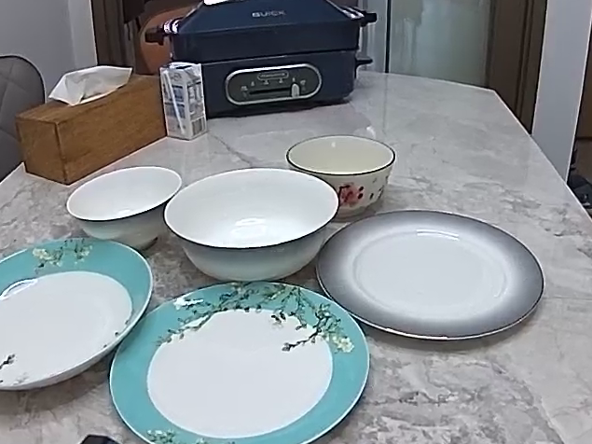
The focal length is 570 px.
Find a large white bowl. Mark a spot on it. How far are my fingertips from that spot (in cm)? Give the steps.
Where the fingertips would meet: pixel (367, 434), depth ≈ 12.9 cm
Large white bowl: pixel (254, 224), depth ≈ 57.8 cm
Forward = object depth - fingertip depth = 57.8 - 12.9 = 44.9 cm
Right of the fingertips ≈ -11.1 cm
Down from the fingertips ≈ -9.0 cm
Distance = sqrt(forward^2 + right^2 + down^2) = sqrt(44.9^2 + (-11.1)^2 + (-9.0)^2) = 47.1 cm
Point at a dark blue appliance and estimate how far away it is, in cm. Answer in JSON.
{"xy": [269, 48], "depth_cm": 85.4}
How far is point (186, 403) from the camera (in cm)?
37.9
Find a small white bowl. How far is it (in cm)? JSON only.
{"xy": [352, 173], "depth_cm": 56.0}
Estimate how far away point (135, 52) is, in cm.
205.6
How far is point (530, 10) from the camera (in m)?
1.864
